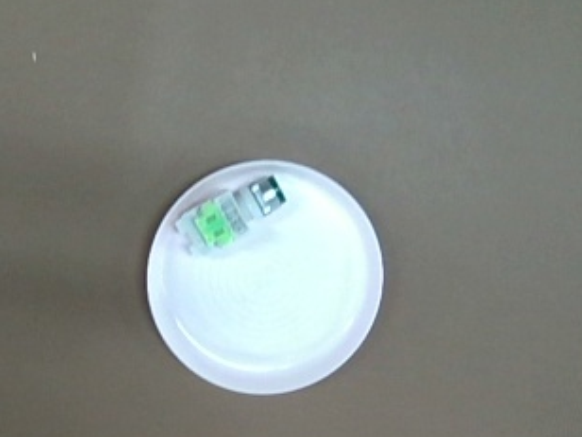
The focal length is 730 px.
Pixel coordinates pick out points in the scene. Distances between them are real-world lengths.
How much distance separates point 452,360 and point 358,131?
0.673 ft

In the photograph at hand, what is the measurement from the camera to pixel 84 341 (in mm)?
576

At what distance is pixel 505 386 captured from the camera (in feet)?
2.035

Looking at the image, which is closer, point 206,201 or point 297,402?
point 206,201

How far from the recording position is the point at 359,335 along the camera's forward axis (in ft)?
1.932

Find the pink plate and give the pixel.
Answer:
[265, 277]

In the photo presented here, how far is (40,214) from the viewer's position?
22.17 inches

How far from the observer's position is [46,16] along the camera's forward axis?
1.802 feet

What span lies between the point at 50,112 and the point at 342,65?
225 millimetres

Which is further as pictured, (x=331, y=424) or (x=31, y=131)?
(x=331, y=424)

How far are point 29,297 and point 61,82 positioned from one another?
0.554ft

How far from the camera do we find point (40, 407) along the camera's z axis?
0.578m

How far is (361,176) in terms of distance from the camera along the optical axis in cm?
58.8

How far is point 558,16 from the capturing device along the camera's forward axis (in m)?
0.592

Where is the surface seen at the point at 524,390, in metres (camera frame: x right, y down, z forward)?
(0.198, 0.147, 0.622)

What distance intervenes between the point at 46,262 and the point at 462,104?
0.347m

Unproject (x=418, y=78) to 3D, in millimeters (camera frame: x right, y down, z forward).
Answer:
(96, -105, 585)
